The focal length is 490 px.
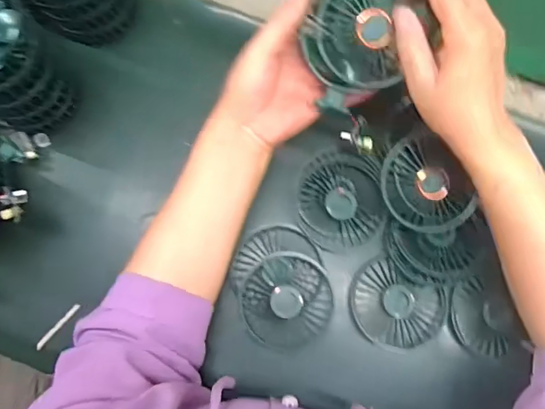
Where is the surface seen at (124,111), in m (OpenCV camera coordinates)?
(-0.158, -0.099, 0.523)

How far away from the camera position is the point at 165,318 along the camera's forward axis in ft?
1.253

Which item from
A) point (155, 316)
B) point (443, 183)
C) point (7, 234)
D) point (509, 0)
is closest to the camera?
point (155, 316)

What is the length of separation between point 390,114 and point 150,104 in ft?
0.837

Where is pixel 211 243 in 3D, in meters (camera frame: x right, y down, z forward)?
(-0.050, 0.032, 0.406)

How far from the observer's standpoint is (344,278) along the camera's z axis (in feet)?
1.559

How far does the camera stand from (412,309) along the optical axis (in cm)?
46.3

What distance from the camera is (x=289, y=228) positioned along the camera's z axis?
474mm

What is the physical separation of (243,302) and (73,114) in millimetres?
252

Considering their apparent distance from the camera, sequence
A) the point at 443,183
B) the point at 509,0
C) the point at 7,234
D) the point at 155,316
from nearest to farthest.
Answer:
the point at 155,316 → the point at 443,183 → the point at 7,234 → the point at 509,0

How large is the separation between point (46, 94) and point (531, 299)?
0.447 m

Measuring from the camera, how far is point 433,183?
17.28 inches

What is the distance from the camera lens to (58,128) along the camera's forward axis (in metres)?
0.496

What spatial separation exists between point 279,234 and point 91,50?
258 millimetres

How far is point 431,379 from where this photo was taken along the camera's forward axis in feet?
1.517

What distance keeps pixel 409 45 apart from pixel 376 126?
0.104 meters

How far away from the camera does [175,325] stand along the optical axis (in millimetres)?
392

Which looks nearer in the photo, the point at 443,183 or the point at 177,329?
the point at 177,329

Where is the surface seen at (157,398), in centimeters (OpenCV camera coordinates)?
(-7.5, 12.7, 32.3)

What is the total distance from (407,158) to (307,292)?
0.155m

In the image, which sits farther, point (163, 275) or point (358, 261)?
point (358, 261)

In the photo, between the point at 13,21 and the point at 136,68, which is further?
the point at 136,68

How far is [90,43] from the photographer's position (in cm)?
47.9
